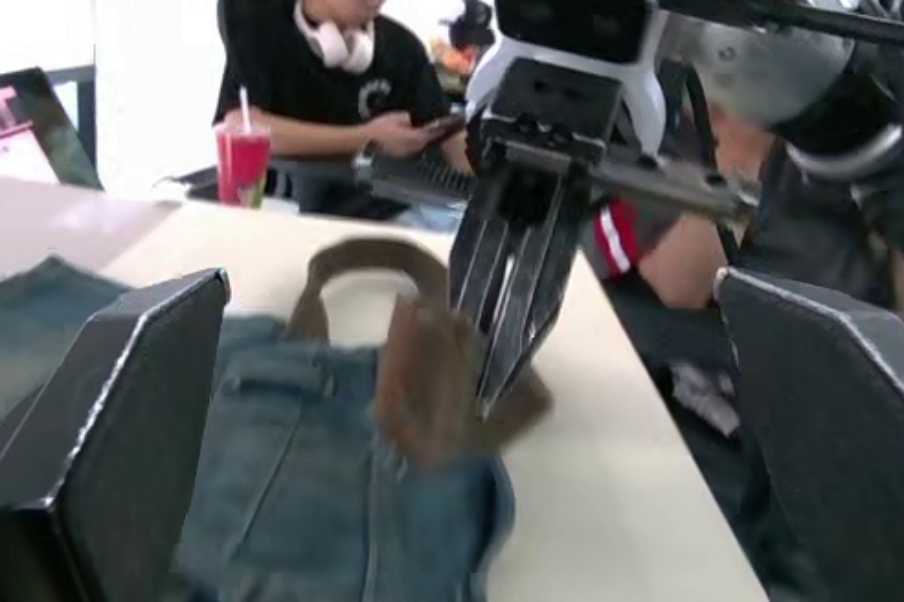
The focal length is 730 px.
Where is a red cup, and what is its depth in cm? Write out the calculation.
Pixel: (243, 149)
Edges: (219, 167), (267, 167)
Apparent span = 267 - 219 = 48 px
Real span: about 7.2 cm
Depth = focal length * real span / apparent span = 730 * 7.2 / 48 = 109.5 cm
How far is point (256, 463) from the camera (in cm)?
32.2
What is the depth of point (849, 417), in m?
0.07
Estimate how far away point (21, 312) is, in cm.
45.6
